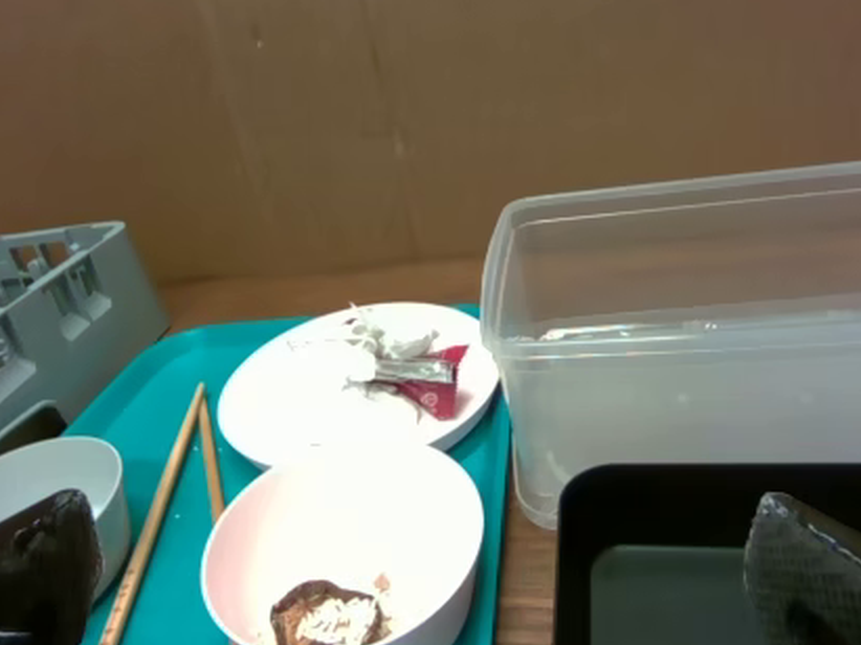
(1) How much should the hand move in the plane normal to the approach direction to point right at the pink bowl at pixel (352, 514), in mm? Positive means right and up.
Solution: -33, -169
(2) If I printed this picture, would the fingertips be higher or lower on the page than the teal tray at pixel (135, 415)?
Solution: lower
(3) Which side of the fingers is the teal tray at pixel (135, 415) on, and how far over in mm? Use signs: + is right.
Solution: -206
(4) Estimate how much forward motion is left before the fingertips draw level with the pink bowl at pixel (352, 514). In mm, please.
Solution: 181
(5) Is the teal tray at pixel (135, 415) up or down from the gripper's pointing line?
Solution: down
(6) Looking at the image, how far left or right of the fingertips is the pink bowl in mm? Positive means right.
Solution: -33
